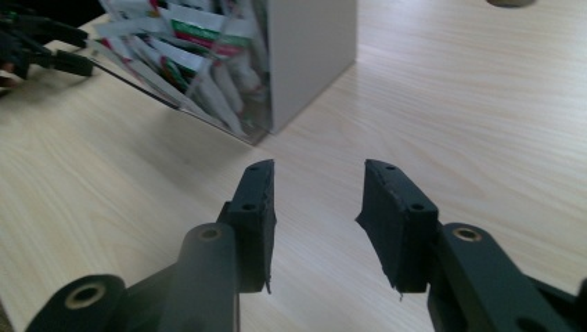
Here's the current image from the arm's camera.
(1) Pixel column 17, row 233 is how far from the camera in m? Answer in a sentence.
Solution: Its depth is about 0.24 m.
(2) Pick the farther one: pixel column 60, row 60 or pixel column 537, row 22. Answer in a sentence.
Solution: It's pixel column 60, row 60.
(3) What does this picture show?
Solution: It shows your open black gripper over a light wood-grain surface, with a clear-fronted box of small packets ahead.
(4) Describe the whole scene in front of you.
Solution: Your two dark gripper fingers are open above a pale wood-grain surface. Beyond them is a box with a pale side and a clear front, holding many small packets in white, red and green. At the upper left, part of another dark mechanical device is visible near the box.
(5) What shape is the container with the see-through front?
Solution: Box-shaped, with flat sides
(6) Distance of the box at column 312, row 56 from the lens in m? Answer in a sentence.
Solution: That's 0.25 m.
